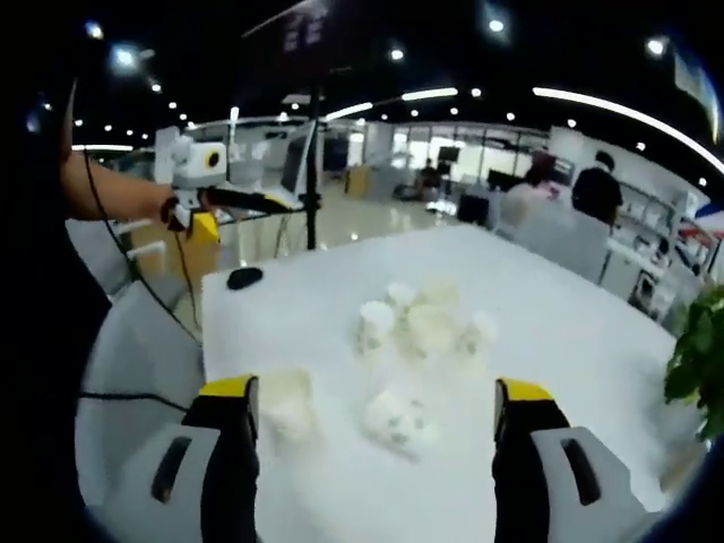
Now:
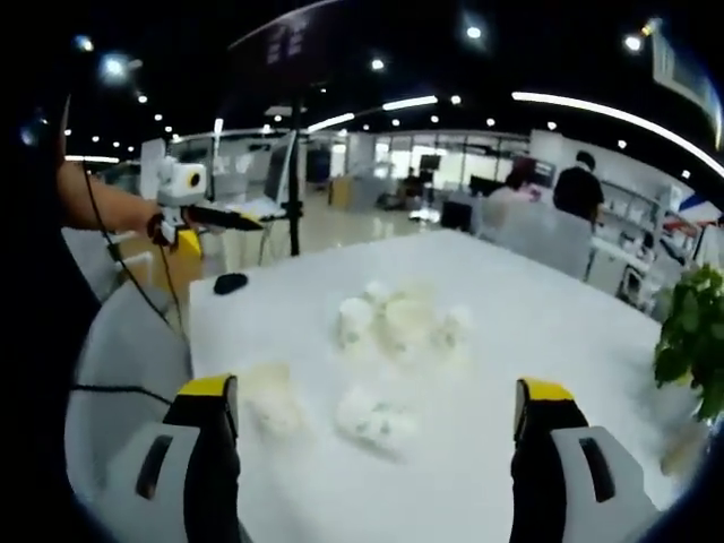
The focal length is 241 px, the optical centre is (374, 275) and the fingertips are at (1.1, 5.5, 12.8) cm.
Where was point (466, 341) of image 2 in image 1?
[486, 348]
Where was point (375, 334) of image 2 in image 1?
[395, 339]
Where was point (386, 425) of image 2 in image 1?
[404, 434]
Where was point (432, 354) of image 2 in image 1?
[453, 361]
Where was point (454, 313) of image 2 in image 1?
[476, 321]
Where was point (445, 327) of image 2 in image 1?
[466, 335]
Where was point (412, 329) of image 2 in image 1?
[433, 335]
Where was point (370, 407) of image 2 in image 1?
[390, 415]
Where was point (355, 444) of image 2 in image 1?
[372, 450]
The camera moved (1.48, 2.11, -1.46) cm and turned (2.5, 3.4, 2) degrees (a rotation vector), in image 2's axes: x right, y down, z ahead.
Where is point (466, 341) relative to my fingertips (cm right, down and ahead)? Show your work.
Same point in image 1: (486, 348)
Lens distortion: too large to triangulate
Depth ~ 35.1 cm
Right of the camera ~ 14.6 cm
Down from the camera ~ 10.4 cm
From the fingertips = (right, down, depth) - fingertips = (14.6, 10.4, 35.1) - (1.1, 5.5, 12.8) = (13.5, 4.9, 22.3) cm
Between the fingers? no
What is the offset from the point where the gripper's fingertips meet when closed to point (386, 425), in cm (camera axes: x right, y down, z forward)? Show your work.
Same point in image 1: (404, 434)
Lens distortion: too large to triangulate
Depth ~ 26.1 cm
Right of the camera ~ 1.5 cm
Down from the camera ~ 19.1 cm
From the fingertips = (right, down, depth) - fingertips = (1.5, 19.1, 26.1) - (1.1, 5.5, 12.8) = (0.4, 13.6, 13.3) cm
Between the fingers? no
